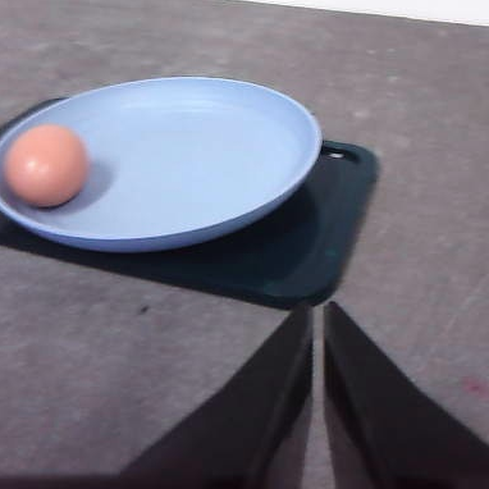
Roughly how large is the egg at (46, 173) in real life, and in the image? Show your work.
Physical size ≈ 5.0 cm
Endpoints: (46, 124), (46, 206)
Apparent size = 206 - 124 = 82 px
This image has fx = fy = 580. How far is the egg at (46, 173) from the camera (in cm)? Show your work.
Depth = focal length × physical size / apparent size = 580 × 5.0 / 82 = 35.4 cm
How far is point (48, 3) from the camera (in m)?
0.702
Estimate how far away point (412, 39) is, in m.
0.649
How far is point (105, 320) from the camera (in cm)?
28.0
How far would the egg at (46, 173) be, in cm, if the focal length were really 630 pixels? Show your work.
Depth = focal length × physical size / apparent size = 630 × 5.0 / 82 = 38.4 cm
